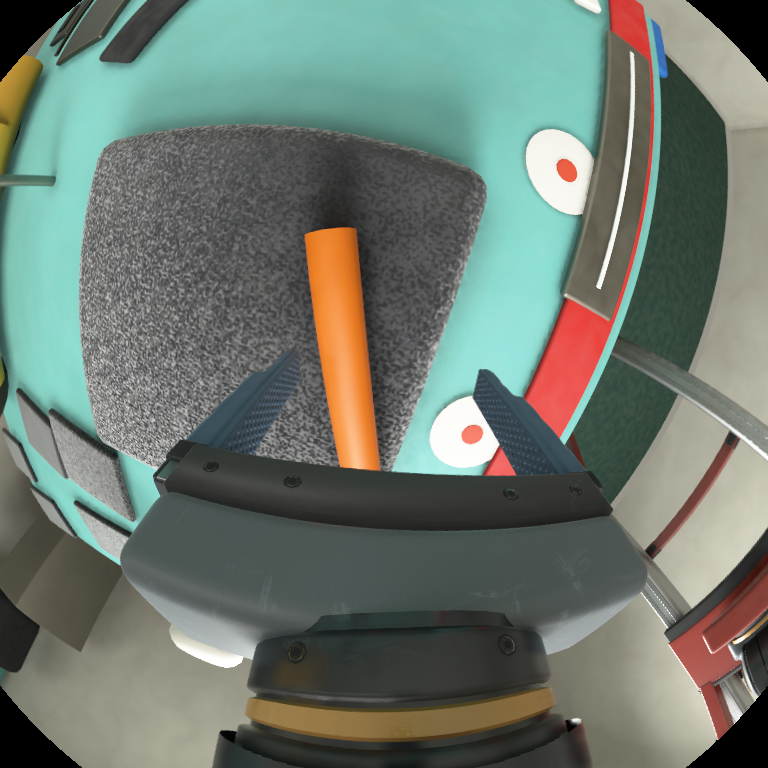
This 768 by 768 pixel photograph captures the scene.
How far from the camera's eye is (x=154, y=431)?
0.30 m

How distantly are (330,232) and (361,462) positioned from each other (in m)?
0.19

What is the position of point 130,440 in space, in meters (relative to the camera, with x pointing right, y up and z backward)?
(-0.361, -0.081, -0.305)

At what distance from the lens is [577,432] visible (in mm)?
1300

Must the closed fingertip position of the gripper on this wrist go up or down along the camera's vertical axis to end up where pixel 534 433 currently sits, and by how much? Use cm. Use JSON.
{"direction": "down", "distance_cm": 3.0}

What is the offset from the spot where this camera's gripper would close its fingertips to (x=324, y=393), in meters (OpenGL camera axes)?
(-0.060, -0.015, -0.067)

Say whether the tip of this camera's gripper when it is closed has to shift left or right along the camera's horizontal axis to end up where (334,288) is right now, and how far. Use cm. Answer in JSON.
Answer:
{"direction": "left", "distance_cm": 3.9}

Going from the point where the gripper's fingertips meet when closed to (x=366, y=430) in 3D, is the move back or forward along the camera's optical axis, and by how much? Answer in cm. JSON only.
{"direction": "forward", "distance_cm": 4.3}

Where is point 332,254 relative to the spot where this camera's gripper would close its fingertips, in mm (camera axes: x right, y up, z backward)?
(-39, 84, 18)

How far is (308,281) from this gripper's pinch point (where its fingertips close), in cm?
10.8

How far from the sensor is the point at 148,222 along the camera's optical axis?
200 mm

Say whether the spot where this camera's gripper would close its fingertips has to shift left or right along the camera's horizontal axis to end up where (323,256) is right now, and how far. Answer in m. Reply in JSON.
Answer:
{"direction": "left", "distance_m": 0.046}

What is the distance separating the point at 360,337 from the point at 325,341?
0.03m

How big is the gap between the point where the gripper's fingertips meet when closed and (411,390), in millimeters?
74

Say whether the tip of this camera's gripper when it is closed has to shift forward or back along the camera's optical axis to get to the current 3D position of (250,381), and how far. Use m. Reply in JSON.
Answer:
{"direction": "back", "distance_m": 0.063}

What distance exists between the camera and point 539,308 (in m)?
0.30

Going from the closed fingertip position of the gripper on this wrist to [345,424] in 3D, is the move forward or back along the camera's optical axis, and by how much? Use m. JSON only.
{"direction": "forward", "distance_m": 0.035}

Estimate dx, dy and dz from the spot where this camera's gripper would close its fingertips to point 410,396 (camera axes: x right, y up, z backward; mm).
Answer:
(22, -18, -73)

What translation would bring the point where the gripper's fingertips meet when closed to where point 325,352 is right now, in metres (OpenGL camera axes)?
(-0.048, 0.018, -0.014)

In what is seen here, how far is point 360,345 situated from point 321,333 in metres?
0.03
